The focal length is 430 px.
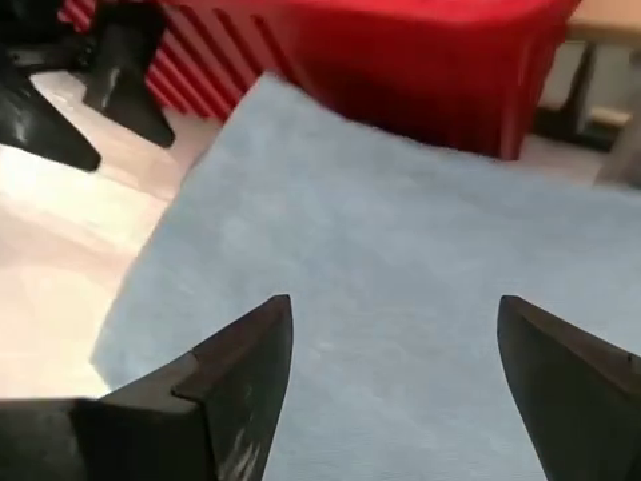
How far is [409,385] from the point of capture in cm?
21.7

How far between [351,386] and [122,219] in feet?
1.267

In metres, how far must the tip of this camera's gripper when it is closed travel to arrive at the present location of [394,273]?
0.138

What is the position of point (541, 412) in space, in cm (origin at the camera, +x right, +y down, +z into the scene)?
(4.4, 3.4, 8.1)

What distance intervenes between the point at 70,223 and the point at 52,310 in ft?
0.349

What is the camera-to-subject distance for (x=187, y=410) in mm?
56

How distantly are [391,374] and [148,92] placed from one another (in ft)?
0.739

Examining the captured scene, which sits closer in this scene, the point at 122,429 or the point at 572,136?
the point at 122,429

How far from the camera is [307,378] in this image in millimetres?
237

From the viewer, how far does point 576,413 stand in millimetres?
70

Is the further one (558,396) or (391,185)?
(391,185)

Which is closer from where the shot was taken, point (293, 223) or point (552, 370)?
point (552, 370)

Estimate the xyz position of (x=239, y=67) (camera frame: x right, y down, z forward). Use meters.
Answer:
(-0.061, -0.132, 0.334)

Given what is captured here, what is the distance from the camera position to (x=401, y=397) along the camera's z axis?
0.708ft

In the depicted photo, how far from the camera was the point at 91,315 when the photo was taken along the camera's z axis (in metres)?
0.466

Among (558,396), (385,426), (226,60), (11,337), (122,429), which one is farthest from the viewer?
(11,337)

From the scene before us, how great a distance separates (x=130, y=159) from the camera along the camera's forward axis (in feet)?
1.784

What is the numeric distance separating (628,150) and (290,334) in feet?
0.852

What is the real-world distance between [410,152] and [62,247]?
0.443 meters

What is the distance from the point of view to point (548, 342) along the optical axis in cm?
7.8

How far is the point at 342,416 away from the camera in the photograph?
222 millimetres

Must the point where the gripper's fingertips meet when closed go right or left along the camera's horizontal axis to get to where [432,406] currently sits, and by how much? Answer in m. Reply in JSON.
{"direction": "right", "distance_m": 0.036}

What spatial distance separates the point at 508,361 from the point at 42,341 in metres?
0.511

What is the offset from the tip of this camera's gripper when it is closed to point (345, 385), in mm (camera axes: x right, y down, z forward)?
(-6, 58, 120)

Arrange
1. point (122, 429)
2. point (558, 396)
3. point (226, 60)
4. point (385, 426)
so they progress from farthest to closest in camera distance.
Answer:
1. point (226, 60)
2. point (385, 426)
3. point (558, 396)
4. point (122, 429)

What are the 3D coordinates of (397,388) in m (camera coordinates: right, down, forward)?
(0.040, 0.076, 0.218)

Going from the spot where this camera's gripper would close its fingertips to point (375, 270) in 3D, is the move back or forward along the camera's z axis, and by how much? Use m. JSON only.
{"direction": "forward", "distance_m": 0.139}
